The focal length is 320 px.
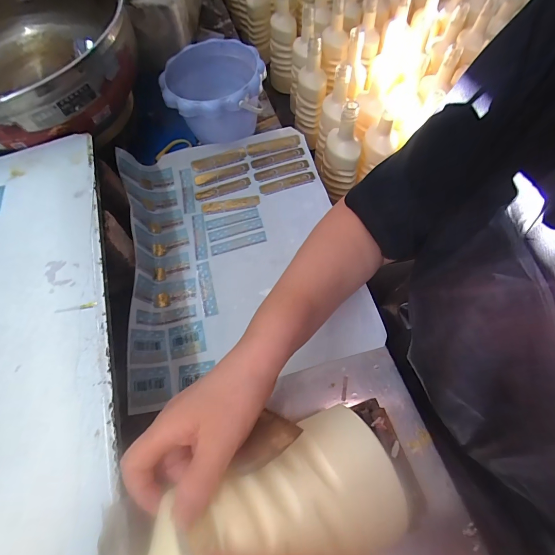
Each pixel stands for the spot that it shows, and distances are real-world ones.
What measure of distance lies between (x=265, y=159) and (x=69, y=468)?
0.47 metres

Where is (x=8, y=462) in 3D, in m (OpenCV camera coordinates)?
(-0.224, 0.154, 0.267)

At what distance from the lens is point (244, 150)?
0.53m

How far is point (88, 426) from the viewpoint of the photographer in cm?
27.2

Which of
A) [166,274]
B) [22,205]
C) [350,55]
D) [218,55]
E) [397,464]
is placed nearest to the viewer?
[397,464]

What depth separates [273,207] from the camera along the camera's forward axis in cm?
50.1

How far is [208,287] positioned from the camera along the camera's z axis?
45.0 centimetres

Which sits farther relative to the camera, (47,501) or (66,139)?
(66,139)

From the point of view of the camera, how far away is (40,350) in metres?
0.30

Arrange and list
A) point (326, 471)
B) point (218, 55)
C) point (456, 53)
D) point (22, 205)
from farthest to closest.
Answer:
point (456, 53)
point (218, 55)
point (22, 205)
point (326, 471)

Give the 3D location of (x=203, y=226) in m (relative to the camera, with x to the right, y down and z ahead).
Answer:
(-0.115, -0.079, 0.497)

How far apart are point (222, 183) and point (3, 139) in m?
0.28

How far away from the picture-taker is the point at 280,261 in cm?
46.1

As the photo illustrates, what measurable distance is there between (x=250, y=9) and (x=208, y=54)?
2.031 feet

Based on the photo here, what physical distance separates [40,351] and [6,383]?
38 mm

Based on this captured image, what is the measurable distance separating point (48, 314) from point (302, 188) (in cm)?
37.8

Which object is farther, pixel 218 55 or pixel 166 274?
pixel 218 55

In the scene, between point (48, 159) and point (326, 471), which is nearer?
point (326, 471)

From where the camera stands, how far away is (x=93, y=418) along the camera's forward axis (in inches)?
10.77

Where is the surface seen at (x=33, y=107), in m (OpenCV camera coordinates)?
(-0.276, -0.192, 0.362)

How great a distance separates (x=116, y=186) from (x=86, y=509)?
36.2 cm

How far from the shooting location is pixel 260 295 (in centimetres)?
44.2

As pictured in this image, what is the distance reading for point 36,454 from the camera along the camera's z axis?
26.7 cm
